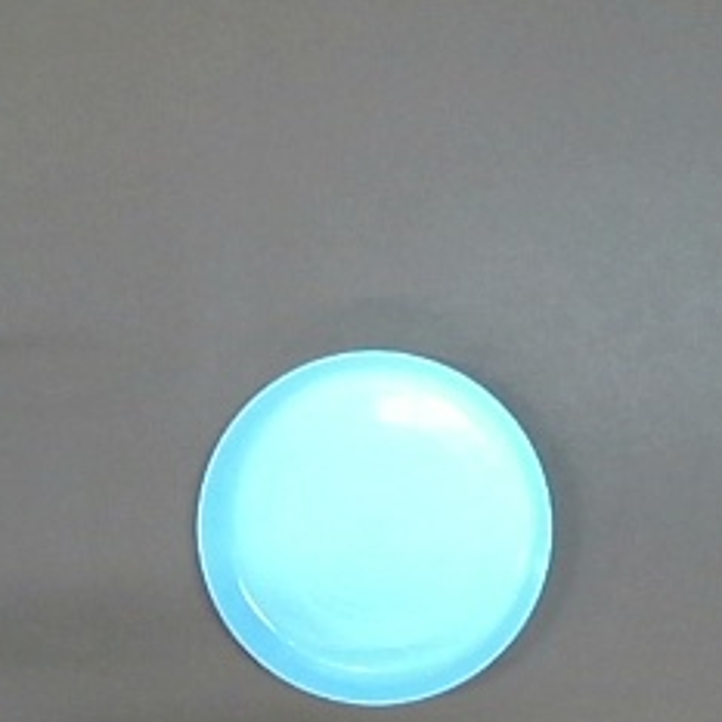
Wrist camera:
Is the pale blue plate @ (373, 497)'s width under 40 cm? Write 1 for yes and 0 for no.
1
